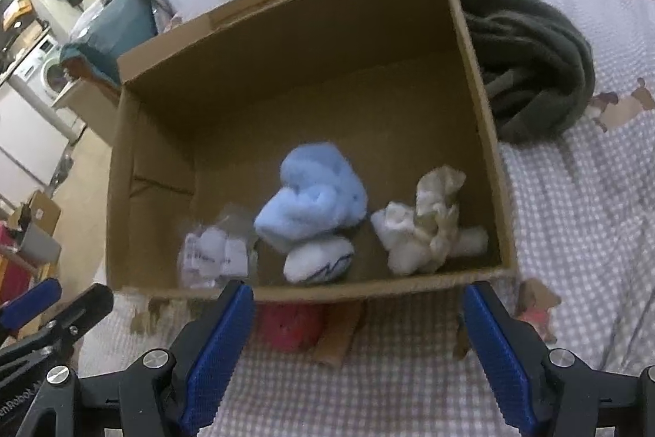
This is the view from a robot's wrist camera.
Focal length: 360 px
<question>The dark grey garment at x=535, y=60 is how far from the camera, in inches? Number only.</question>
<answer>9.6</answer>
<question>Set the gripper width for the pale blue plush at x=323, y=196: how wide is it, in inches? Number only.</question>
<answer>2.8</answer>
<question>Compare the depth of the cardboard box at x=352, y=52 and the pale blue plush at x=323, y=196; which is closer to the camera?</question>
<answer>pale blue plush</answer>
<question>How distant is the pale blue plush at x=323, y=196 from the dark grey garment at x=535, y=60, in inches? Number only.</question>
<answer>7.5</answer>
